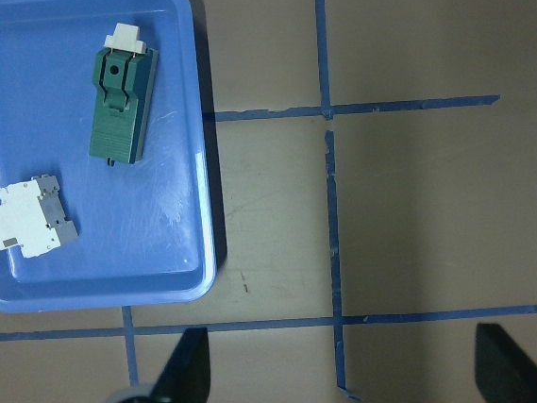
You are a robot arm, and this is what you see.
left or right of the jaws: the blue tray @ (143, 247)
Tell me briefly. Left!
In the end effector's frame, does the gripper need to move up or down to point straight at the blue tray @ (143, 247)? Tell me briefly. Move down.
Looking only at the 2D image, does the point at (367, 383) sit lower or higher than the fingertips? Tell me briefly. In the 2D image, the point at (367, 383) appears lower than the fingertips.
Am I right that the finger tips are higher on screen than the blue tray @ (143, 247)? No.
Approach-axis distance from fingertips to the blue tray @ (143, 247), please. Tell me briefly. Around 12.7 inches forward.
